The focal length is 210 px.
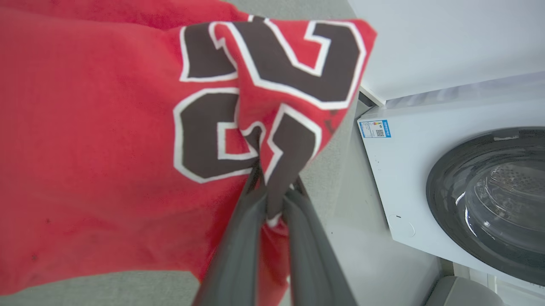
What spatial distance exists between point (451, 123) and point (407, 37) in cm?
25.8

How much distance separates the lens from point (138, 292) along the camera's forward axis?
144 millimetres

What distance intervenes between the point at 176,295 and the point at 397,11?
644 millimetres

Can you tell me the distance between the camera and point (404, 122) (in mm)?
608

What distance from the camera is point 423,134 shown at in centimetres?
60.0

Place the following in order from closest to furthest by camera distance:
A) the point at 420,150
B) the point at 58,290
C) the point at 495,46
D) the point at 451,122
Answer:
the point at 58,290 < the point at 495,46 < the point at 451,122 < the point at 420,150

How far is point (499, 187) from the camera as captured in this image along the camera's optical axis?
1.700 ft

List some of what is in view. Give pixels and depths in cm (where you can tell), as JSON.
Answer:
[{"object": "white washing machine", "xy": [404, 170], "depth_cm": 66.9}, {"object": "round dark door", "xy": [489, 204]}, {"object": "red jersey", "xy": [107, 149]}]

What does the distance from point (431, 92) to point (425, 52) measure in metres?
0.15

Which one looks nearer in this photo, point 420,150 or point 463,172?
point 463,172

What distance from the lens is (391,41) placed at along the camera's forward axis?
0.54 m

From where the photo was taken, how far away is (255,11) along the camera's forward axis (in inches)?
7.61

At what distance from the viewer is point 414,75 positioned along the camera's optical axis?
1.976 feet

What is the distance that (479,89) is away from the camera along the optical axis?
0.51 m

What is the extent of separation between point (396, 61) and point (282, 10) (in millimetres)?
524

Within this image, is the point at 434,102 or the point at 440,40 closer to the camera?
the point at 440,40

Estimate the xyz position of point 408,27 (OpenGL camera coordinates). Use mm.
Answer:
(332, 298, -489)

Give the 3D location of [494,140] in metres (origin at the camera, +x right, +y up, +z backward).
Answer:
(0.520, 0.023, -0.458)
